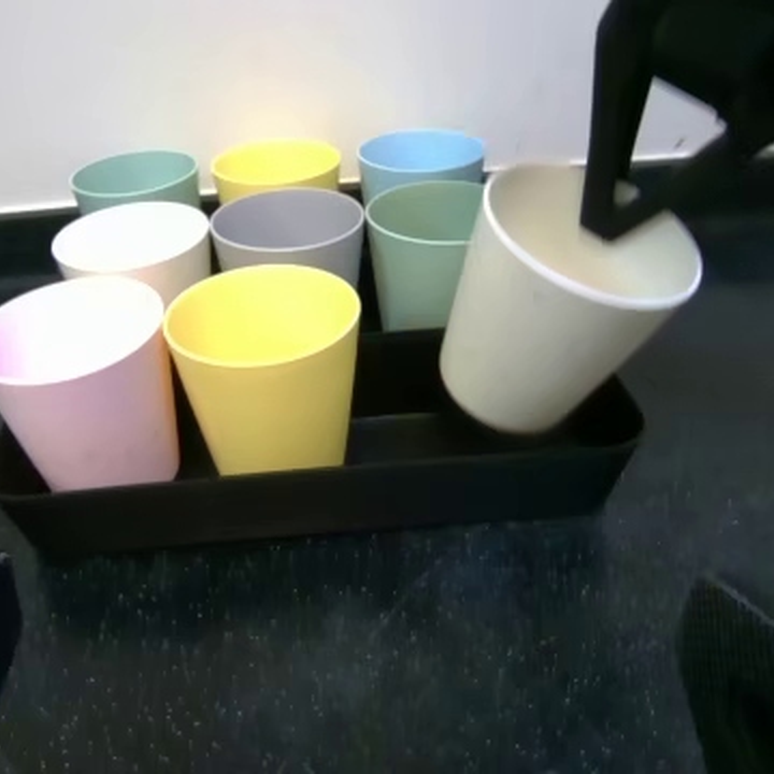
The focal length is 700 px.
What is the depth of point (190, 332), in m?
0.283
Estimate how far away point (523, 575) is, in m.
0.268
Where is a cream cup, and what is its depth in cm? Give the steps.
Pixel: (564, 302)
Edge pixels: (465, 261), (637, 349)
Size in pixels = √((637 - 465)² + (349 - 261)²) = 193 px
Real size ≈ 6.5 cm
Distance from the camera = focal length × real size / size in pixels = 700 × 6.5 / 193 = 23.6 cm
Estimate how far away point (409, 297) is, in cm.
33.0
